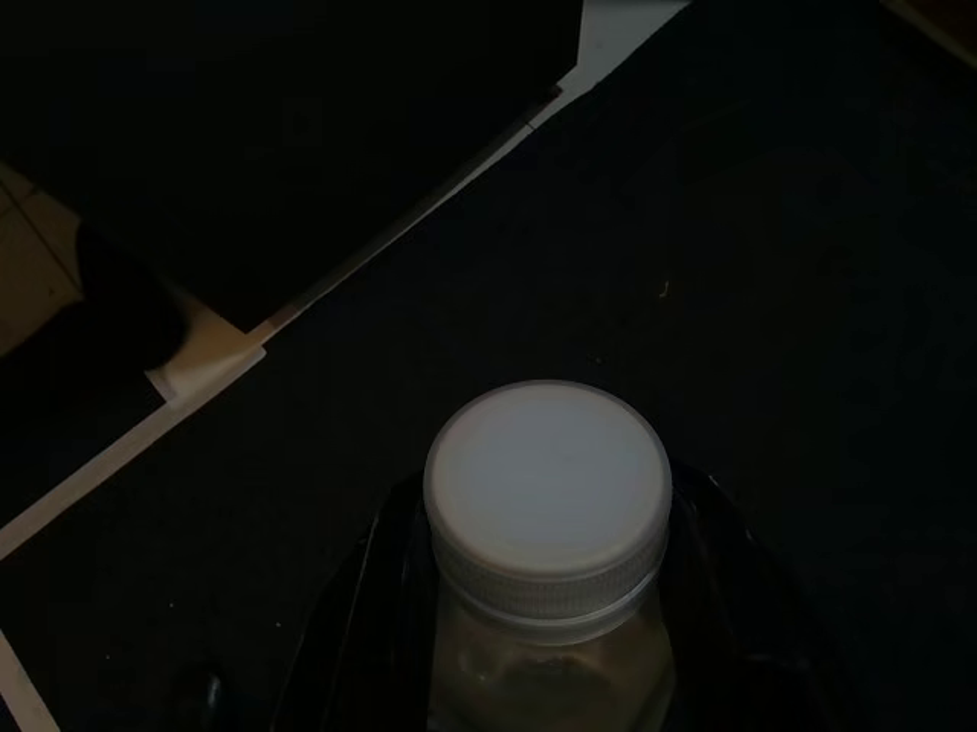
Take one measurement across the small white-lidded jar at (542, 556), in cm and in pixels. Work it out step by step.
Real span ≈ 3.0 cm
Opposite edges: (436, 557), (662, 555)
Apparent span = sqrt((662 - 436)^2 + (557 - 555)^2) = 226 px
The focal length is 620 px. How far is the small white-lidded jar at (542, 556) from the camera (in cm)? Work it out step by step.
Depth = focal length * real span / apparent span = 620 * 3.0 / 226 = 8.2 cm
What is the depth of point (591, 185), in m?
0.70
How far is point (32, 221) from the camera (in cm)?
75.5
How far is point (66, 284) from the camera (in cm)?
72.9
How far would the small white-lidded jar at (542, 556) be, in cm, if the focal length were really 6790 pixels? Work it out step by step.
Depth = focal length * real span / apparent span = 6790 * 3.0 / 226 = 90.1 cm
